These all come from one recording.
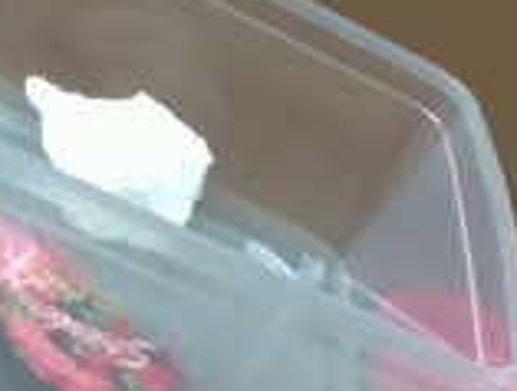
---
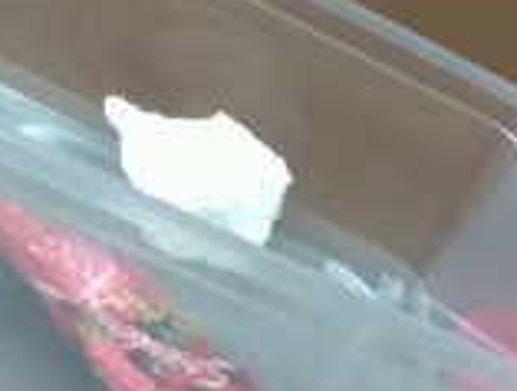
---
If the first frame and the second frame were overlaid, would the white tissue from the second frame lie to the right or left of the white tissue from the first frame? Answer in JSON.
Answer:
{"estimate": "right"}
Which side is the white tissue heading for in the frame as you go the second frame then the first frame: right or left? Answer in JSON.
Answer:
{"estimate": "left"}
